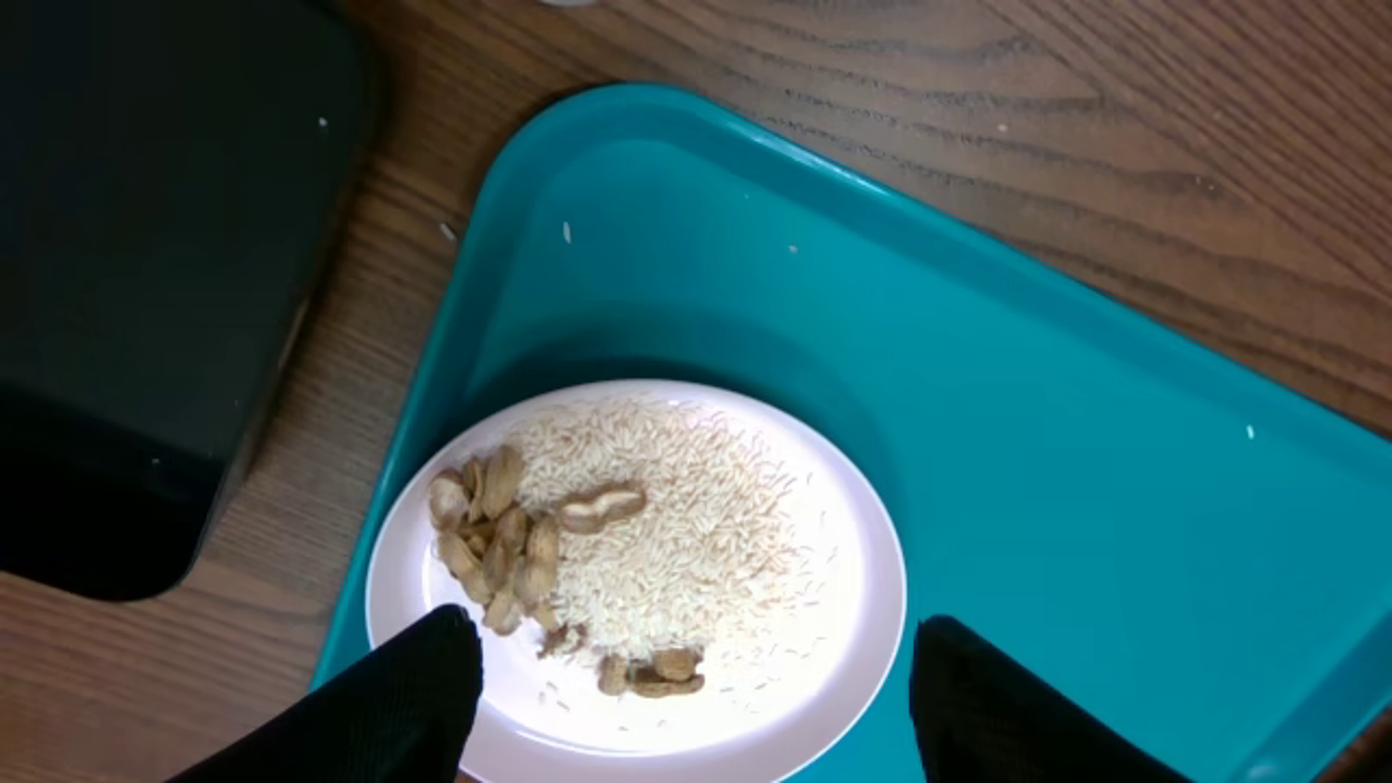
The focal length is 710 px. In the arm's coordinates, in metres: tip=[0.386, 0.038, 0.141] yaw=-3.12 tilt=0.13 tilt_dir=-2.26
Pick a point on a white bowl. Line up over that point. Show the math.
White bowl: at (553, 736)
Where the gripper would land: (657, 344)
Gap right in the picture ~ -0.042 m
Gap up in the picture ~ -0.161 m
Picture right, in the arm's axes = (cos(yaw), sin(yaw)) = (cos(-3.12), sin(-3.12)) = (-1.000, -0.022)
Picture up, in the arm's axes = (-sin(yaw), cos(yaw)) = (0.022, -1.000)
Move = gap right * picture right + gap up * picture up = -0.042 * (-1.000, -0.022) + (-0.161) * (0.022, -1.000) = (0.038, 0.162) m
Target = tip + move = (0.386, 0.038) + (0.038, 0.162) = (0.424, 0.200) m
Length of the move = sqrt(0.038**2 + 0.162**2) = 0.166 m
Lined up before the move (within 0.02 m)? 0.166 >= 0.02, so no
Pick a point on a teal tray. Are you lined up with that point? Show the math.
Teal tray: at (1138, 503)
Where the gripper would land: (657, 344)
Gap right in the picture ~ 0.182 m
Gap up in the picture ~ -0.064 m
Picture right, in the arm's axes = (cos(yaw), sin(yaw)) = (cos(-3.12), sin(-3.12)) = (-1.000, -0.022)
Picture up, in the arm's axes = (-sin(yaw), cos(yaw)) = (0.022, -1.000)
Move = gap right * picture right + gap up * picture up = 0.182 * (-1.000, -0.022) + (-0.064) * (0.022, -1.000) = (-0.183, 0.060) m
Target = tip + move = (0.386, 0.038) + (-0.183, 0.060) = (0.203, 0.098) m
Length of the move = sqrt((-0.183)**2 + 0.060**2) = 0.193 m
Lined up (within 0.02 m)? 0.193 >= 0.02, so no
